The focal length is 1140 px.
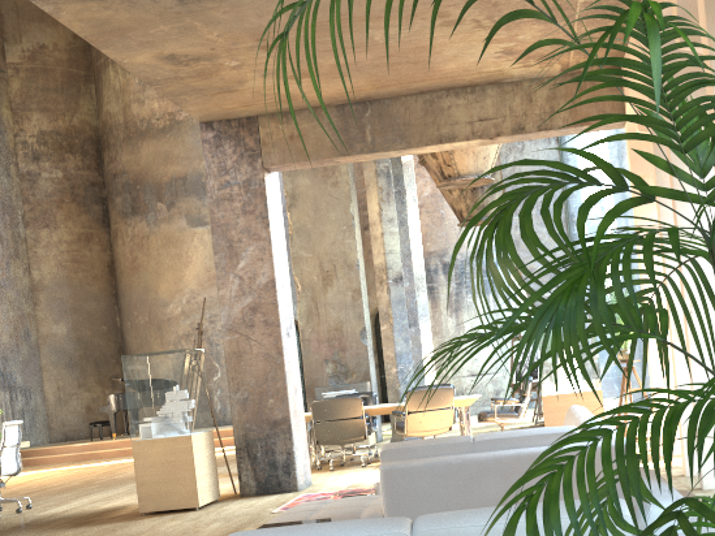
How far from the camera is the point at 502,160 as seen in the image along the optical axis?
1797 cm

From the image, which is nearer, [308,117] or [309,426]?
[308,117]

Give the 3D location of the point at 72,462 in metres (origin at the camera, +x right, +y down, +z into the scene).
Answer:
(-5.74, 3.93, 23.04)

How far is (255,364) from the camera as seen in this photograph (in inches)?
462

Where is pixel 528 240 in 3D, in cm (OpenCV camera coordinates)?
(30, -5, 199)

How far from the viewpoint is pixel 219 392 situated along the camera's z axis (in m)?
25.5

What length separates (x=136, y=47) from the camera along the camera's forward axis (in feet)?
30.5

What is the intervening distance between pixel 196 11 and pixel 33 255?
19.2m

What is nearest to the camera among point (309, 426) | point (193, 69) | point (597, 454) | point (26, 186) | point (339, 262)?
point (597, 454)

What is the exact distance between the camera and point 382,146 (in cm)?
1170

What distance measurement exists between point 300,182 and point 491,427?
5226 millimetres

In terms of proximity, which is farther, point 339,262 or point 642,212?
point 339,262

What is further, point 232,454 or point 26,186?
point 26,186

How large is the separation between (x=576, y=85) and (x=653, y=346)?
106 inches

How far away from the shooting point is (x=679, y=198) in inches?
74.8

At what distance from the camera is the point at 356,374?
1856 cm

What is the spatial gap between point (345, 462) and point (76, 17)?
7.15m

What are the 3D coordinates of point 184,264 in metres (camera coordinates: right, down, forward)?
(-3.84, -0.04, 25.86)

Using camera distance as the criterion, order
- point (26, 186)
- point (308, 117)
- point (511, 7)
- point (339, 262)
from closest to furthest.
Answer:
point (511, 7)
point (308, 117)
point (339, 262)
point (26, 186)

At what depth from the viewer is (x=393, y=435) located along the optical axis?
17659mm

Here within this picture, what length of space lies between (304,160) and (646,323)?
947cm

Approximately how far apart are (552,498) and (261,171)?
10377 mm

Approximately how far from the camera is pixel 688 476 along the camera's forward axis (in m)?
9.16
